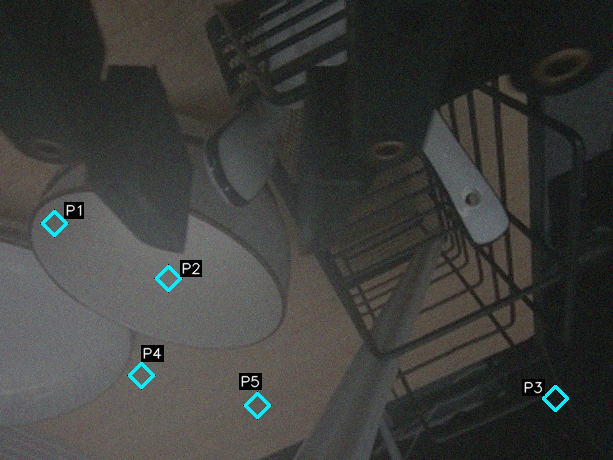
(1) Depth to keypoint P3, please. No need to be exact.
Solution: 131 centimeters.
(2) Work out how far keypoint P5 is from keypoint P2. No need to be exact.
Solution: 26 centimeters.
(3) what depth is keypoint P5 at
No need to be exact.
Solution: 43 centimeters.
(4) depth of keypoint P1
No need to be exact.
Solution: 18 centimeters.
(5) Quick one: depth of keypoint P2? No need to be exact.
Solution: 22 centimeters.
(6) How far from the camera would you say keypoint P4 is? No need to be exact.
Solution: 36 centimeters.
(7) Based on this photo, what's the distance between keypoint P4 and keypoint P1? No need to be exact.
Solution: 23 centimeters.
